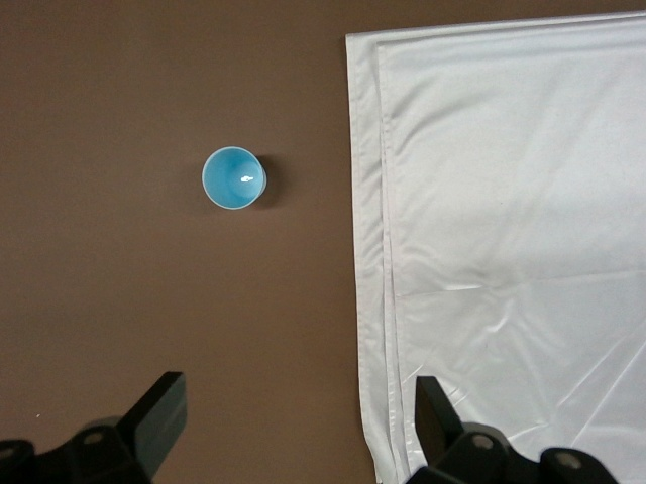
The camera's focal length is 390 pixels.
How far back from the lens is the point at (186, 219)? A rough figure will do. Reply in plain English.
From where the picture was taken, the point at (186, 219) is about 57 centimeters away.
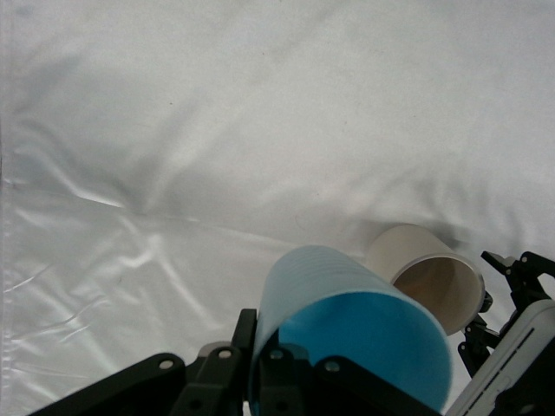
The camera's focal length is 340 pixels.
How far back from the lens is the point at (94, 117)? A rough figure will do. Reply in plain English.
From where the picture was taken, the point at (94, 117) is about 33 centimeters away.
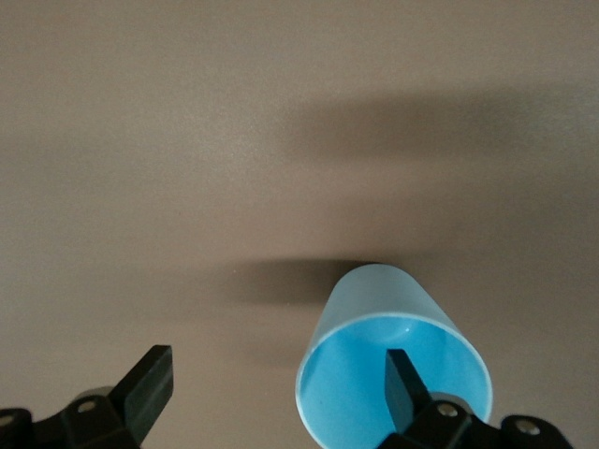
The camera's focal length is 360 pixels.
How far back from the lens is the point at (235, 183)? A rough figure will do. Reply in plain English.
From where the picture was taken, the point at (235, 183) is about 22 centimeters away.
